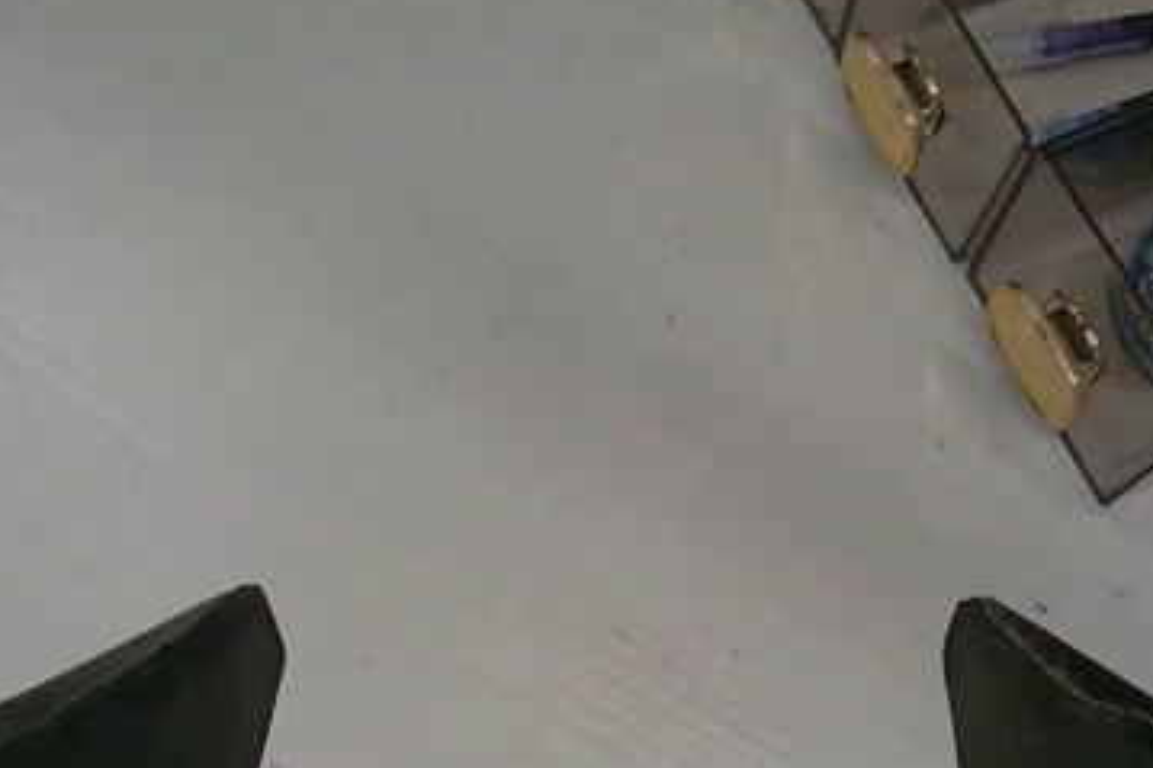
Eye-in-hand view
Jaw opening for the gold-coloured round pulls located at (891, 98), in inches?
0.9 inches
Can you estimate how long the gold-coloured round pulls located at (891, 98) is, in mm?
34 millimetres
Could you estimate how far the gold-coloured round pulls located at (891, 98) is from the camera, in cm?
32.9 centimetres
